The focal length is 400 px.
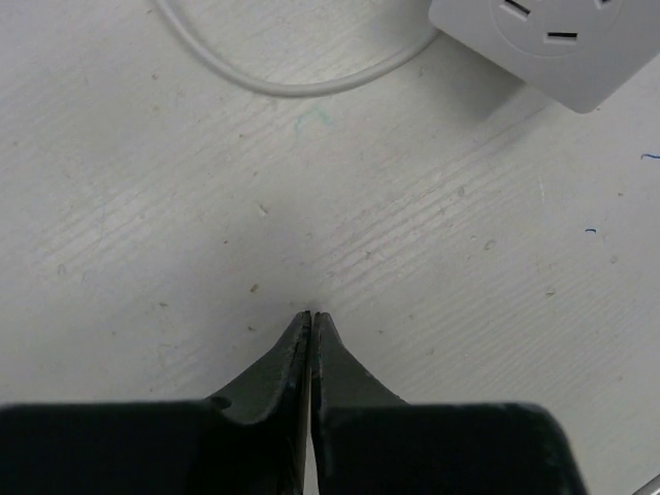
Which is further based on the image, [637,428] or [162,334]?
[637,428]

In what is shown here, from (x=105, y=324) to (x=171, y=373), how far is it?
0.029 meters

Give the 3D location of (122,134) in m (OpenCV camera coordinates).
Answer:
(-0.073, -0.039, 0.135)

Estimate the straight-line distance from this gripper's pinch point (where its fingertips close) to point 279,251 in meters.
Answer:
0.027

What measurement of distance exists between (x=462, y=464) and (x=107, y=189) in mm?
143

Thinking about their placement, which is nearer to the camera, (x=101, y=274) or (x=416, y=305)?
(x=101, y=274)

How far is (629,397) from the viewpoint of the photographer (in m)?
0.183

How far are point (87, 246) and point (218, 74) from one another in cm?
7.5

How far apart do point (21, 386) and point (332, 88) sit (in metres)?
0.153

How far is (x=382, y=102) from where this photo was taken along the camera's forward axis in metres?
0.147

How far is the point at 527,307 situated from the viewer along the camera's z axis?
0.551ft

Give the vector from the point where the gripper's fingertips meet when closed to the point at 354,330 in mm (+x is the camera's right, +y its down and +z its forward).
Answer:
(15, 7, 9)

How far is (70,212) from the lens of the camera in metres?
0.136

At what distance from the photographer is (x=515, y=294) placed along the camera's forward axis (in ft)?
0.546

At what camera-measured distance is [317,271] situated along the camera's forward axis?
0.152 metres

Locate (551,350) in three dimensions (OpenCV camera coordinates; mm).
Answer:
(93, 43, 173)

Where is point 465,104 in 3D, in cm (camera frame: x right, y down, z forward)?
(4.9, -5.5, 15.2)

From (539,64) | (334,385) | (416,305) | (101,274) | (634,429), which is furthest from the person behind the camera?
(634,429)

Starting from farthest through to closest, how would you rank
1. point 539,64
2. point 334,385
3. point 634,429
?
point 634,429 > point 539,64 > point 334,385

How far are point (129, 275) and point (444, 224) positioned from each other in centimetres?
11.8

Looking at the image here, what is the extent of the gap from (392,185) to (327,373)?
0.085m

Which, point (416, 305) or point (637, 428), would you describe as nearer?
point (416, 305)

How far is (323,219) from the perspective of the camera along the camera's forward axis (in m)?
0.149

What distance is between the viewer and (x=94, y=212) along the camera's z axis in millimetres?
137

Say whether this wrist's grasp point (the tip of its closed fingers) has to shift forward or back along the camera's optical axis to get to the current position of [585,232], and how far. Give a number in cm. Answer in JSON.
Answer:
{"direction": "forward", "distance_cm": 1.9}

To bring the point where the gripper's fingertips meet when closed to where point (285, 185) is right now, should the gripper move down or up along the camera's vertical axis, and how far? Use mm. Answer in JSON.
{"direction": "up", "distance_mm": 48}

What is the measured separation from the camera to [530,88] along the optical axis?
15.5cm
